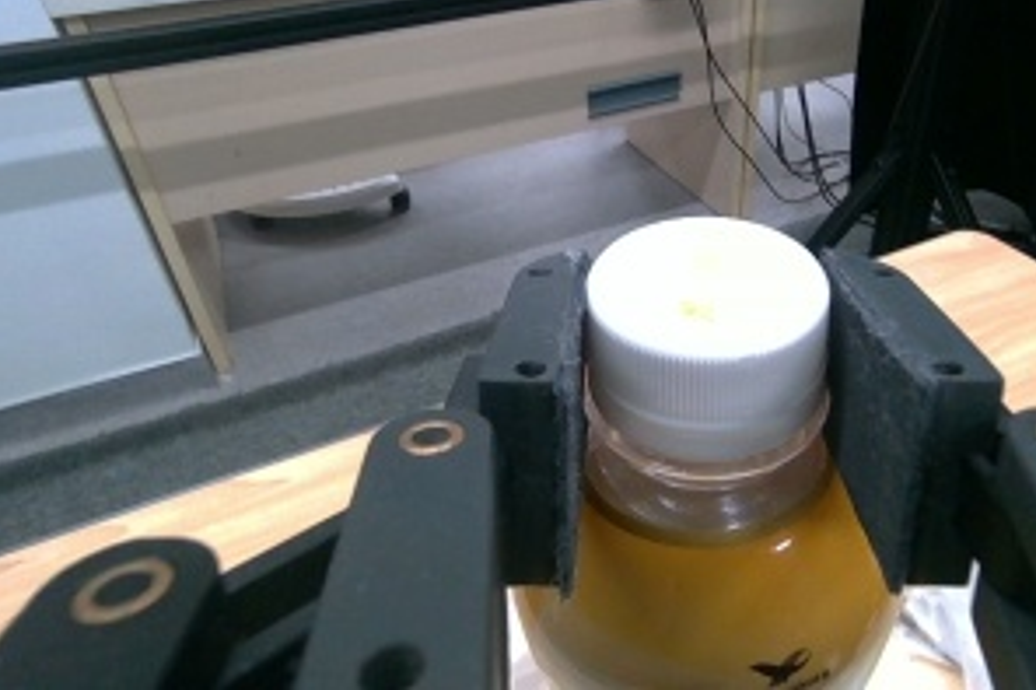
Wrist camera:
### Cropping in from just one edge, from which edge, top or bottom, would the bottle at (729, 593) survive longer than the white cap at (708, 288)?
Top.

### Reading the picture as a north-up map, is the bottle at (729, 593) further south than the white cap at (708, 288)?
Yes.

